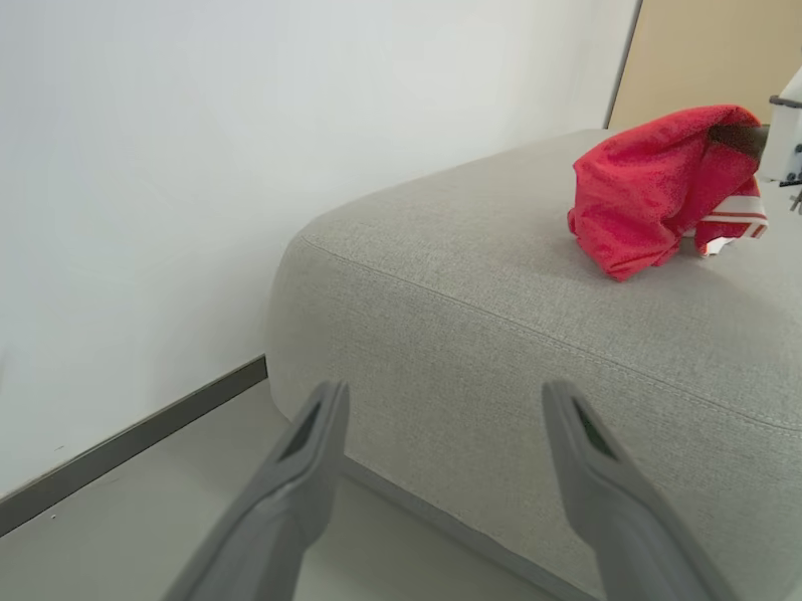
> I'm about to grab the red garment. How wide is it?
About 10.6 centimeters.
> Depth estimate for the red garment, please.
About 39.9 centimeters.
